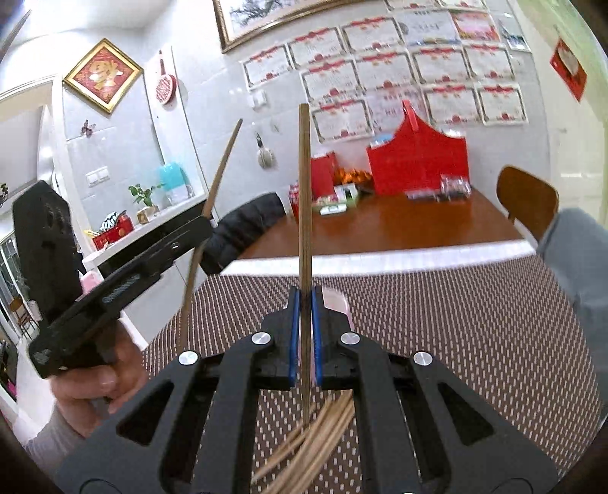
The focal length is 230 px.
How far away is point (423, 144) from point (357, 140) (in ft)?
1.16

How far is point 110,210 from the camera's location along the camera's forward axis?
106.7 cm

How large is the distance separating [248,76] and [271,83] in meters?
0.15

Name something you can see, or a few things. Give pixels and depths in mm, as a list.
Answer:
- tabletop [475,323]: 265 mm

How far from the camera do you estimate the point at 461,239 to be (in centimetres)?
47.3

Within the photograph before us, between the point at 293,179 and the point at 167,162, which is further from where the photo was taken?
the point at 167,162

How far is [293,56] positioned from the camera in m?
0.92

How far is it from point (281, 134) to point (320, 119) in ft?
0.73

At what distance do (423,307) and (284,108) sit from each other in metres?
1.09

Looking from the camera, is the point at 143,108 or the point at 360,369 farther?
the point at 143,108

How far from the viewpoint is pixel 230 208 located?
147.6 centimetres

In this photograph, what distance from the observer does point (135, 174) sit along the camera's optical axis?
1.24 m

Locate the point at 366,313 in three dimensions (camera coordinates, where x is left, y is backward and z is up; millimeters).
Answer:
(-105, -373, -134)

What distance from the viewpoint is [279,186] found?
127.8 centimetres

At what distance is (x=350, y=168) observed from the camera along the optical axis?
1.10m

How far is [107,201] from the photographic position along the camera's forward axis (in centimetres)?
105.0

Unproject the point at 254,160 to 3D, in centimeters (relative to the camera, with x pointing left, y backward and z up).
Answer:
(28.7, -126.1, 41.4)

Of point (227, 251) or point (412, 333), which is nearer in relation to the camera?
point (412, 333)
